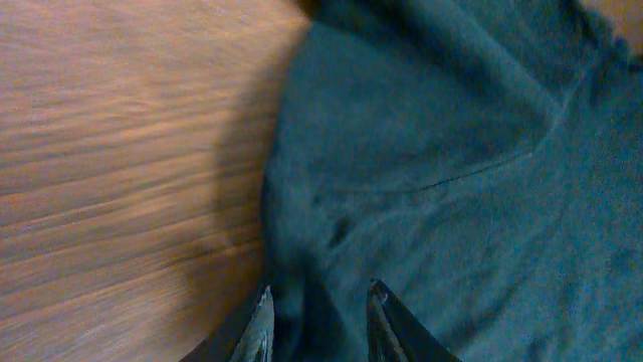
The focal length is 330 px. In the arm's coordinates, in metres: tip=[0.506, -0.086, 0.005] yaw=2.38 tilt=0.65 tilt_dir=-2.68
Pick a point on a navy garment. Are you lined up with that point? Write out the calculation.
Navy garment: pixel (454, 184)
Where the gripper would land, going straight down: (309, 289)
Error right in the picture ~ 0.059 m
Error up in the picture ~ 0.038 m
Picture right, in the arm's axes = (cos(yaw), sin(yaw)) = (cos(2.38), sin(2.38)) = (-0.724, 0.690)
Picture up, in the arm's axes = (-sin(yaw), cos(yaw)) = (-0.690, -0.724)
Move = error right * picture right + error up * picture up = 0.059 * (-0.724, 0.690) + 0.038 * (-0.690, -0.724) = (-0.069, 0.013) m
Goal = tip + move = (0.506, -0.086) + (-0.069, 0.013) = (0.437, -0.073) m
Length of the move = sqrt((-0.069)**2 + 0.013**2) = 0.070 m
Lined up (within 0.02 m)? 0.070 >= 0.02, so no
